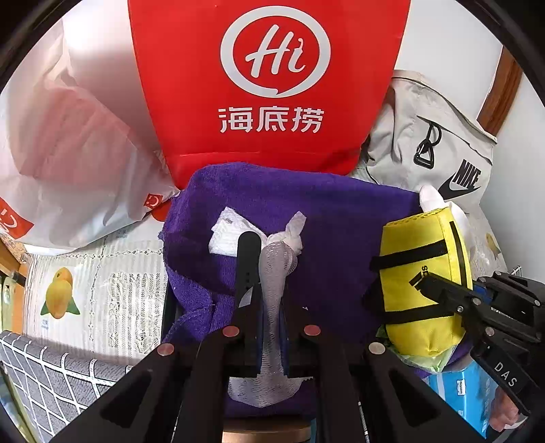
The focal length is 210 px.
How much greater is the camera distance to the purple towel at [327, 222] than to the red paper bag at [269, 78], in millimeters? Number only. 86
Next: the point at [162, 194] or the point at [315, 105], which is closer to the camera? point at [315, 105]
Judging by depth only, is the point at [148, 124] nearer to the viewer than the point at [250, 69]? Nope.
